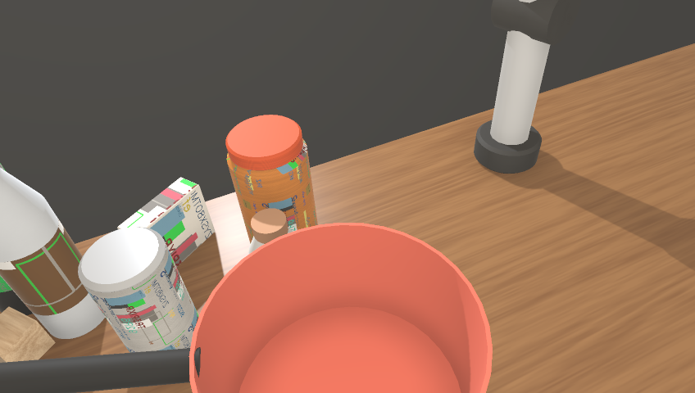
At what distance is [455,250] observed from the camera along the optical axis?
1.718ft

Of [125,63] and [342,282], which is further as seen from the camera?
[125,63]

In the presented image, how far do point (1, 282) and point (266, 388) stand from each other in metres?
0.270

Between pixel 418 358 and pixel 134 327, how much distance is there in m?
0.239

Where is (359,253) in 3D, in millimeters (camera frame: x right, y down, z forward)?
(10, 49, 422)

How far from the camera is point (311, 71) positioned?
0.889 metres

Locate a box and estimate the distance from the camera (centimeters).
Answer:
(176, 219), 50.3 centimeters

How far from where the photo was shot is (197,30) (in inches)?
29.99

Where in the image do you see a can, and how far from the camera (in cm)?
(139, 290), 37.0 cm

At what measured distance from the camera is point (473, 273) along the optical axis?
19.69 inches

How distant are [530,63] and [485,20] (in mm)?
515

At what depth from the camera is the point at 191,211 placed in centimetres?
51.9

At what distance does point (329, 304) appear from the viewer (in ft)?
1.542

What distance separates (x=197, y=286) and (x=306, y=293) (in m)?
0.131

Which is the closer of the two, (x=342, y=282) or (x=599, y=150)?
(x=342, y=282)

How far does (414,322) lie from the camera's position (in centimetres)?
45.2

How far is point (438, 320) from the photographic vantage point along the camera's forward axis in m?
0.416

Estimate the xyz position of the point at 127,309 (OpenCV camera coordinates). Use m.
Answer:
(-0.169, 0.087, 0.377)

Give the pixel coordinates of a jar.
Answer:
[271,170]

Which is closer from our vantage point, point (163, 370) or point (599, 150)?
point (163, 370)
